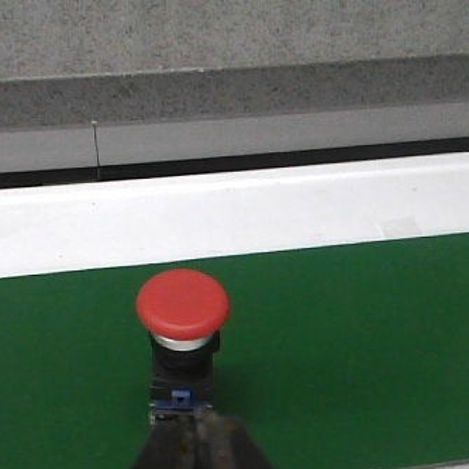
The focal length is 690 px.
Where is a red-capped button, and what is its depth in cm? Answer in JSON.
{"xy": [182, 303], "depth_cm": 27.6}
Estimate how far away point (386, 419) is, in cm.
33.3
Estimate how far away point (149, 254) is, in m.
0.502
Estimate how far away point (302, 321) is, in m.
0.375
